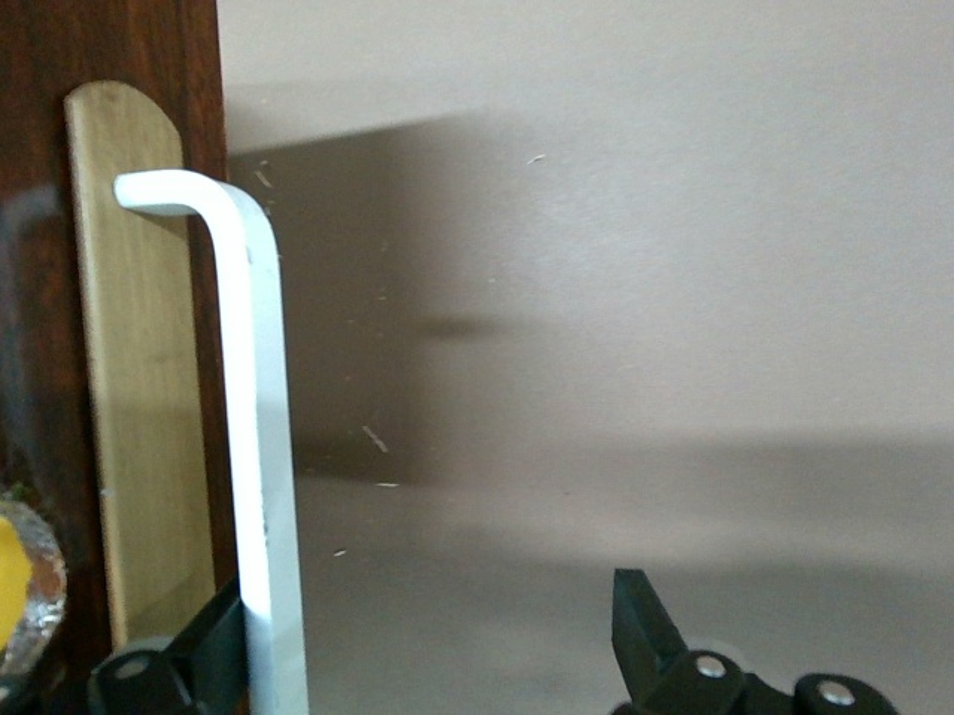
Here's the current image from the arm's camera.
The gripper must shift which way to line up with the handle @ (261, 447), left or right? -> Left
